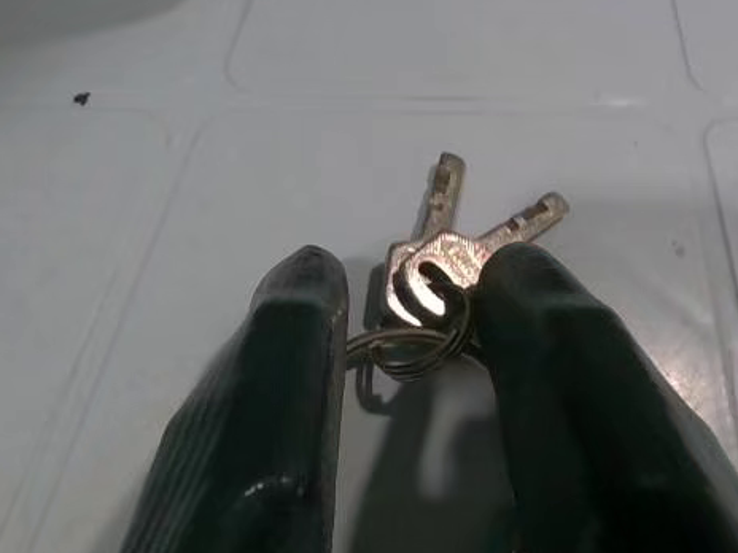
Give me the direct distance from the spot at pixel (293, 161) to the spot at pixel (433, 286). In millimeters, please. Roughly is fine. Spell it out.
fifty-two millimetres
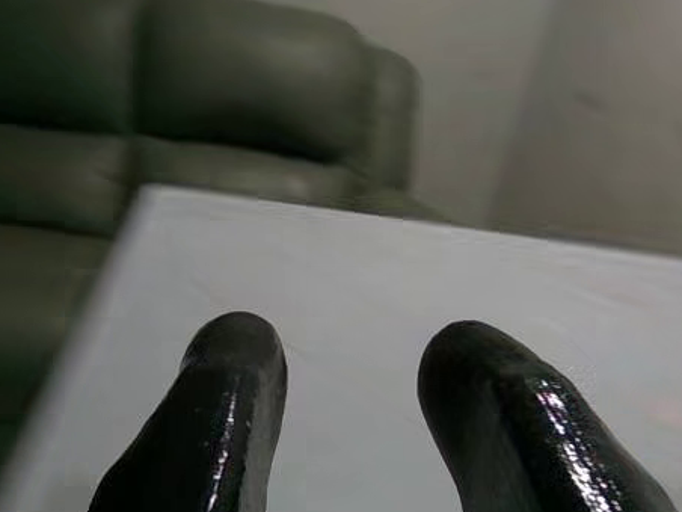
Give me the direct distance from the spot at pixel (592, 434) to the spot at pixel (17, 319). In millimeters, please. Roughly is fine. Spell it out.
nine hundred eight millimetres
